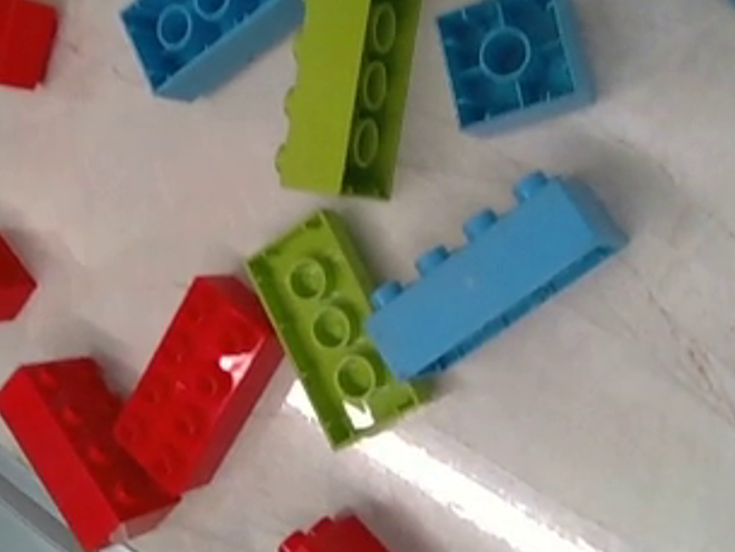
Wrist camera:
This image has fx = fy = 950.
<question>Point (x=232, y=25) is how far from the camera?</question>
<answer>Roughly 282 mm.</answer>
<question>camera to point (x=73, y=423) distance pls</question>
<answer>Roughly 302 mm.</answer>
<question>What's the range from the camera to point (x=483, y=326)?</question>
<answer>Roughly 236 mm.</answer>
<question>What's the camera's distance to point (x=353, y=423)?</question>
<answer>Roughly 278 mm.</answer>
<question>i need the depth for point (x=331, y=160)</question>
<answer>Roughly 252 mm.</answer>
